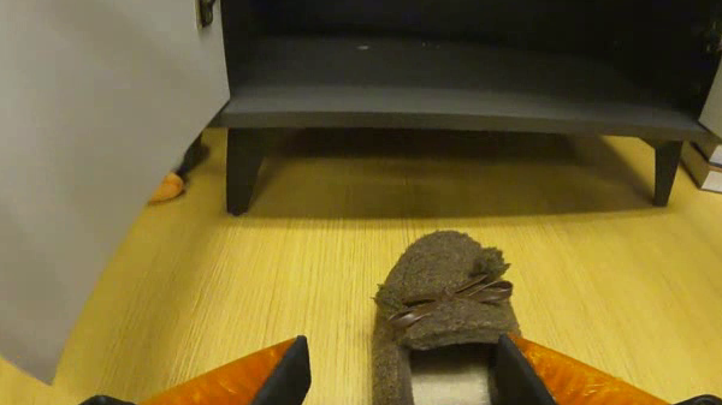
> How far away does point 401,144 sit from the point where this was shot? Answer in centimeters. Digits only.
45.8
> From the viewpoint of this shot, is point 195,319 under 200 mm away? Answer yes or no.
No
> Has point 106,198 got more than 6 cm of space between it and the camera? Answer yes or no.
Yes
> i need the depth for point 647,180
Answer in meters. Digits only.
0.403
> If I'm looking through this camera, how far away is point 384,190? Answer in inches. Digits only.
15.1
